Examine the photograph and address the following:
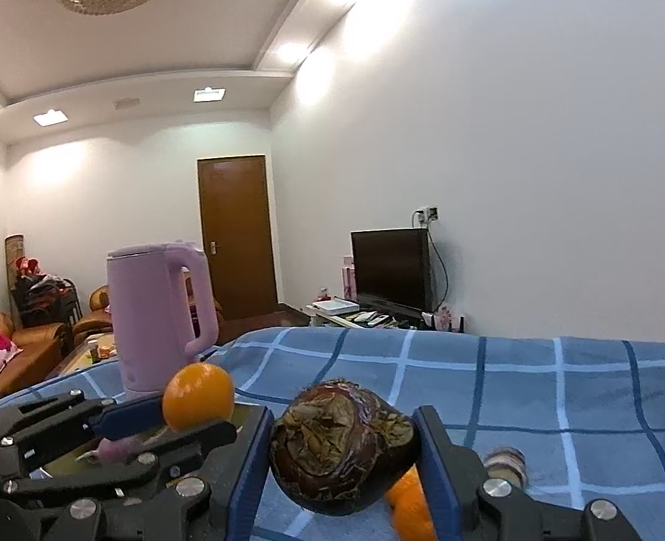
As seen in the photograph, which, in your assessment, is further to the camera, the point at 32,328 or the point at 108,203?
the point at 108,203

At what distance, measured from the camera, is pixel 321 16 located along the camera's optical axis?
2688 mm

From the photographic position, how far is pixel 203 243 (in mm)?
4413

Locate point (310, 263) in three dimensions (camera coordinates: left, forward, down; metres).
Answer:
(0.224, 3.780, -0.069)

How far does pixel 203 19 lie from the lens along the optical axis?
254.7cm

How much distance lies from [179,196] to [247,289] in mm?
1457

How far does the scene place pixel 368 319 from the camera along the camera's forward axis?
7.245 ft

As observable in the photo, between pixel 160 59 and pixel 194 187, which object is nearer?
pixel 160 59

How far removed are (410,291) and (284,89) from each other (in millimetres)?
3229

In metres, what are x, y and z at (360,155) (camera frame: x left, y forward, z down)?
(-0.202, 2.655, -0.848)

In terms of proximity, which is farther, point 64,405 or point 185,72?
point 185,72

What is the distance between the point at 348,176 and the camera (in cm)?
287.4

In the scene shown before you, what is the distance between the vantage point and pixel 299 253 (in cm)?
404.7

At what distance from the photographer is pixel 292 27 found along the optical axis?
283.7 cm

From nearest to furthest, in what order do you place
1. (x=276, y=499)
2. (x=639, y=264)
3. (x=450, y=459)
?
(x=450, y=459), (x=276, y=499), (x=639, y=264)

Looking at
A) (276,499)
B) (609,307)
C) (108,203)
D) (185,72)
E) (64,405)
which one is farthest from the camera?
(108,203)

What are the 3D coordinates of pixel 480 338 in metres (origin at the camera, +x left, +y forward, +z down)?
(-0.201, 0.474, 0.089)

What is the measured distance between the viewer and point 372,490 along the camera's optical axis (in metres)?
0.090

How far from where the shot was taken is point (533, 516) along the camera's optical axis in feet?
0.181

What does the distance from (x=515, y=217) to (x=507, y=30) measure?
895mm

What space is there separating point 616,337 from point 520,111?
998mm

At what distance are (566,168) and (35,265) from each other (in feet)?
15.724

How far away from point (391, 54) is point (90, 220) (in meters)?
3.761
